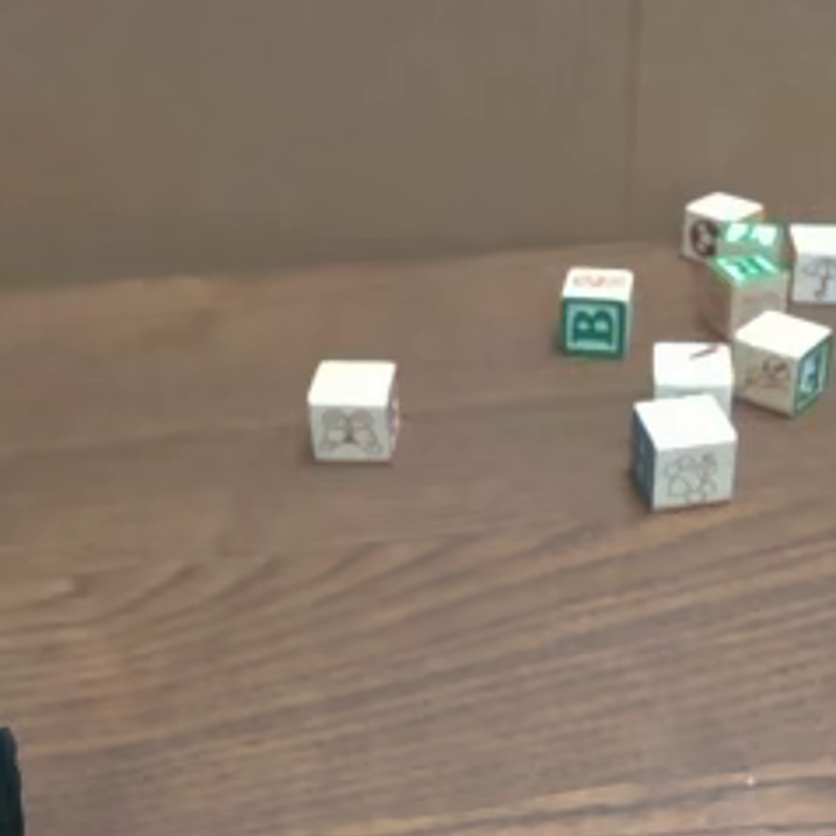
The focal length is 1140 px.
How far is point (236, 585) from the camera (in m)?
0.385
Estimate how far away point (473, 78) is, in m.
0.586
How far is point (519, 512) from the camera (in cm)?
42.0
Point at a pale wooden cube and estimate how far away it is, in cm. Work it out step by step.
Position in the image: (351, 386)
Edge pixels: (353, 362), (353, 459)
Apparent span = 459 - 362 = 97 px
Actual span ~ 3.8 cm
Depth = focal length * actual span / apparent span = 1140 * 3.8 / 97 = 44.7 cm
